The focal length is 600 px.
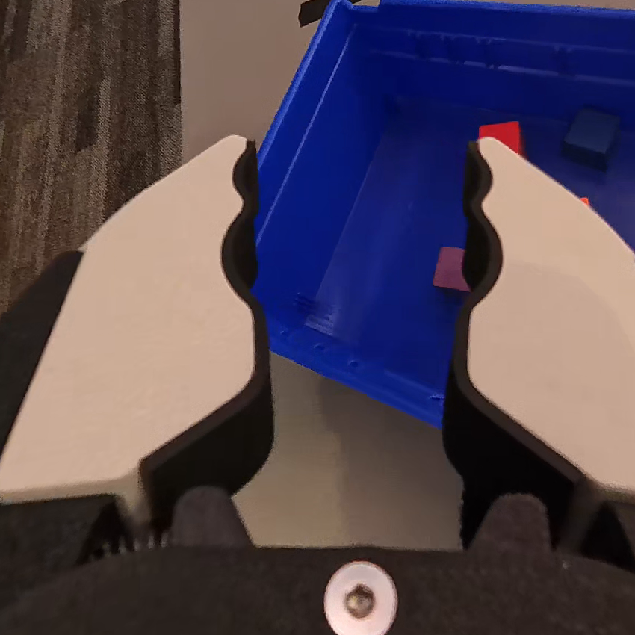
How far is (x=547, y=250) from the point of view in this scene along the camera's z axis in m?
0.092

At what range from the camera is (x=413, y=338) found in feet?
1.293

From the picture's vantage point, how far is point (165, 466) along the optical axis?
0.071 m

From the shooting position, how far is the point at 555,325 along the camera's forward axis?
3.19 inches

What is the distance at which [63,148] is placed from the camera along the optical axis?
1.824m

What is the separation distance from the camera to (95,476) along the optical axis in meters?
0.070

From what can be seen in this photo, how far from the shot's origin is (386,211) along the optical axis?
1.359ft

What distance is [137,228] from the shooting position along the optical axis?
99 mm
